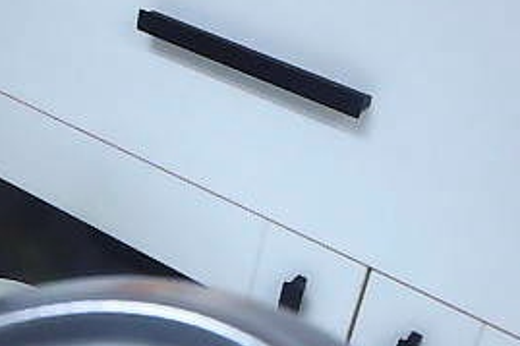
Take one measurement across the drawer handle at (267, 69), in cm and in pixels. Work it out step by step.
Actual size ~ 14.2 cm
Edge pixels: (138, 18), (365, 108)
Size in the image = sqrt((365 - 138)**2 + (108 - 18)**2) = 244 px
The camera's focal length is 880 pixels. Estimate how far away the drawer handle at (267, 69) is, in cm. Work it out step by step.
Depth = focal length * actual size / size in the image = 880 * 14.2 / 244 = 51.2 cm
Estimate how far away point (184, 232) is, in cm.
55.6
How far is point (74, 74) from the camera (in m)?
0.554
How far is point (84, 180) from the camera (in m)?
0.582
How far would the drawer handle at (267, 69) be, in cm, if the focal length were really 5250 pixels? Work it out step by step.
Depth = focal length * actual size / size in the image = 5250 * 14.2 / 244 = 305.5 cm
